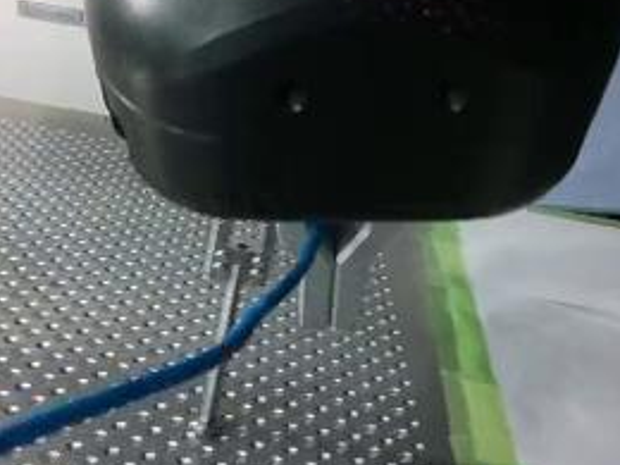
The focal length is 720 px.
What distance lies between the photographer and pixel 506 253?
2.376 feet

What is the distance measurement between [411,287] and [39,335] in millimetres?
306

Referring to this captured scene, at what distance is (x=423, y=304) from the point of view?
1.958 ft

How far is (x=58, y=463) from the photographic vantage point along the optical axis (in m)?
0.369

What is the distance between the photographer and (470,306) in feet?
1.998

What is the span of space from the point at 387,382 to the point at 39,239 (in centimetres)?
28.8

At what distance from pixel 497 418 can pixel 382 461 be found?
10.2cm

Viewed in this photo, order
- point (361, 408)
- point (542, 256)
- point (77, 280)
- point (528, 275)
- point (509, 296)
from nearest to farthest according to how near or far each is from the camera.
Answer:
point (361, 408) < point (77, 280) < point (509, 296) < point (528, 275) < point (542, 256)

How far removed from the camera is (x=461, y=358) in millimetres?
539

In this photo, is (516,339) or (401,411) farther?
(516,339)

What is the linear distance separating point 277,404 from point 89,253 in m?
0.205

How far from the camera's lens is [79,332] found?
470 millimetres

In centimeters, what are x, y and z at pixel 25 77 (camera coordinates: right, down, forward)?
(-48.1, -26.1, 122.2)

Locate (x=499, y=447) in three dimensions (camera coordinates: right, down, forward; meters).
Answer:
(0.121, 0.137, 0.461)

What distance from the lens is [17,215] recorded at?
580mm

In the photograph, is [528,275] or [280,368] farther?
[528,275]

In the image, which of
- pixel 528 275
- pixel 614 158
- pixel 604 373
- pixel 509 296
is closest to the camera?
pixel 604 373

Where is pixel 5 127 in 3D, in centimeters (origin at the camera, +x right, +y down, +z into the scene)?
(-30.5, -10.5, 72.3)

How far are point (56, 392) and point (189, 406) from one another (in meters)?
0.079

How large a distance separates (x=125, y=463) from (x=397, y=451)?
0.162m

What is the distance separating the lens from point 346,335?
53.2 cm

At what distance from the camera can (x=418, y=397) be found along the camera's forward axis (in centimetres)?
48.7

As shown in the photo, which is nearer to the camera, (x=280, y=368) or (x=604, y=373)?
(x=280, y=368)
